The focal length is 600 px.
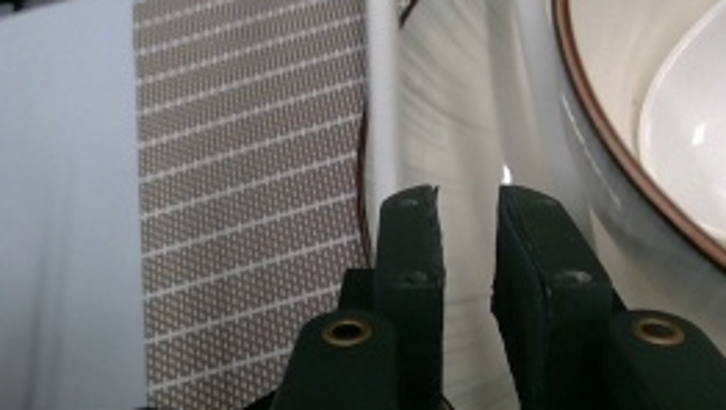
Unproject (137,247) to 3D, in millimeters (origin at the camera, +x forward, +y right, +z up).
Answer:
(180, -65, -12)

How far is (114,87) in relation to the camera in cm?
20.9

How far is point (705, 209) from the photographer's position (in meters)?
0.115

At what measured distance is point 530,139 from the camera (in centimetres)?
14.8

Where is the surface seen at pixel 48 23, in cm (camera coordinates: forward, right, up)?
(23.1, -11.5, 6.7)

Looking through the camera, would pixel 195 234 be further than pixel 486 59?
Yes

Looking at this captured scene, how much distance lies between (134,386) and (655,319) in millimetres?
137

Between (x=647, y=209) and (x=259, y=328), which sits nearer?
(x=647, y=209)

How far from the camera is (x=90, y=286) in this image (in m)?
0.179

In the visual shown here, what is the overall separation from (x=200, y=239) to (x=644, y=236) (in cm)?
13.2

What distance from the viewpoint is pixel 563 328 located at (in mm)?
69

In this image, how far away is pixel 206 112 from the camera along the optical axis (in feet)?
0.638

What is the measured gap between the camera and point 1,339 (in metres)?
0.179

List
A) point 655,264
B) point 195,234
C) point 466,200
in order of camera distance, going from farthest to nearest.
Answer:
1. point 195,234
2. point 466,200
3. point 655,264

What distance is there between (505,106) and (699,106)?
0.158ft

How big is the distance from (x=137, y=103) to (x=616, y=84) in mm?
151

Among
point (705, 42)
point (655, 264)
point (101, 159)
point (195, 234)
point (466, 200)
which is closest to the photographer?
point (655, 264)

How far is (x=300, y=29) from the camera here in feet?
0.657

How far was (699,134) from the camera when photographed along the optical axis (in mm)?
116

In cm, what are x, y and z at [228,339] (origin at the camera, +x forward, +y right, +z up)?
(16.0, -3.4, -3.5)

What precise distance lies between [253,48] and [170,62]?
30mm
